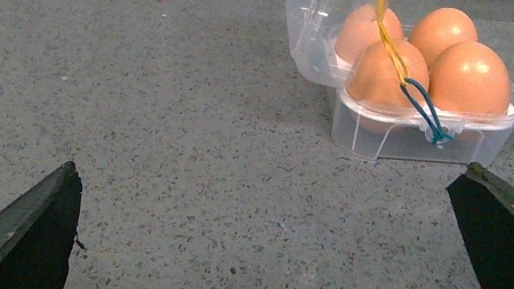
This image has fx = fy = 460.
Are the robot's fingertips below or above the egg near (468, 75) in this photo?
In the photo, the robot's fingertips are below the egg near (468, 75).
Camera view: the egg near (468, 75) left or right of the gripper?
Hmm, right.
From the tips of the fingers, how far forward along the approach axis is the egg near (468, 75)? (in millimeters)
The egg near (468, 75): 131mm.
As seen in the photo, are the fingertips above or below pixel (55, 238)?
The fingertips appear above pixel (55, 238) in the photo.
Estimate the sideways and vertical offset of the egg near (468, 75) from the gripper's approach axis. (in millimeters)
Move 119mm right and 46mm down.
